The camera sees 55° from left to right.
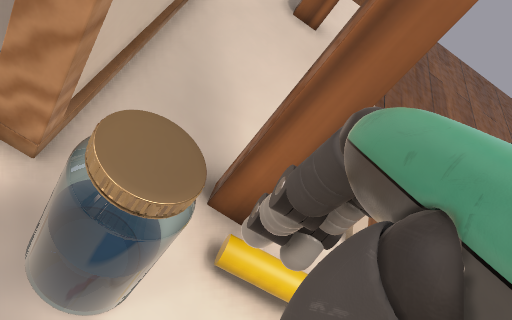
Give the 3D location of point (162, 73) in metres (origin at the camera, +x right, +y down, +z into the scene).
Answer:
(-0.126, -0.117, 0.657)

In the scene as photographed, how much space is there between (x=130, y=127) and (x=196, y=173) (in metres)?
0.055

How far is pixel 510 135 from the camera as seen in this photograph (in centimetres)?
384.9

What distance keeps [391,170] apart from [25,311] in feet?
1.163

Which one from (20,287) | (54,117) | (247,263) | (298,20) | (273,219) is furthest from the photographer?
(298,20)

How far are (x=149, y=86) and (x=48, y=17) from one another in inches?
10.14

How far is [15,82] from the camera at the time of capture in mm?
415

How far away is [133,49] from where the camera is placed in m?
0.623

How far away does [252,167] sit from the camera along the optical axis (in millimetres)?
504

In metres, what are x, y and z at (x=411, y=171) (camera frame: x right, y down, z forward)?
(0.035, 0.003, 0.111)

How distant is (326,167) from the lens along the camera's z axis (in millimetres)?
172

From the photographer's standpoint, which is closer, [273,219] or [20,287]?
[273,219]

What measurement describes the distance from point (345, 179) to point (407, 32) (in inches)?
10.18

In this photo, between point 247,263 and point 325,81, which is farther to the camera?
point 247,263

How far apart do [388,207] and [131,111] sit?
0.856 feet

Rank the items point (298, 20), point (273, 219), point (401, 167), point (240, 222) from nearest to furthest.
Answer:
point (401, 167) < point (273, 219) < point (240, 222) < point (298, 20)

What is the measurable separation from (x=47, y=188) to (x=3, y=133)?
0.216 feet

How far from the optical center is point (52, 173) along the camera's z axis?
1.536 ft

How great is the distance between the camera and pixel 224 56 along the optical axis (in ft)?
2.523

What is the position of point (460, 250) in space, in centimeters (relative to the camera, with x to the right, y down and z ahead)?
(3.7, 1.7, 8.9)

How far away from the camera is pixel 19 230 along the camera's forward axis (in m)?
0.416

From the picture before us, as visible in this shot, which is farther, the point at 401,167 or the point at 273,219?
the point at 273,219

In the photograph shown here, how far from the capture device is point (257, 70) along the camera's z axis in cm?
79.7
